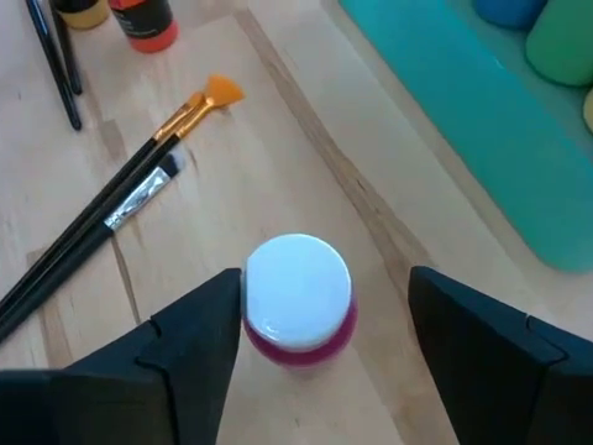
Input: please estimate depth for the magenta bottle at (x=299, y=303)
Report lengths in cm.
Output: 9.0 centimeters
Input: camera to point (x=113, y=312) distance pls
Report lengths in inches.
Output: 7.4 inches
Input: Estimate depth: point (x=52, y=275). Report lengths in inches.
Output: 7.7 inches
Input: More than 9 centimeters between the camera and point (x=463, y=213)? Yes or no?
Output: Yes
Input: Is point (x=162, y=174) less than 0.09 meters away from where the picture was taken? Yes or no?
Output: No
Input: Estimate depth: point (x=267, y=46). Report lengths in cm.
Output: 25.2 centimeters
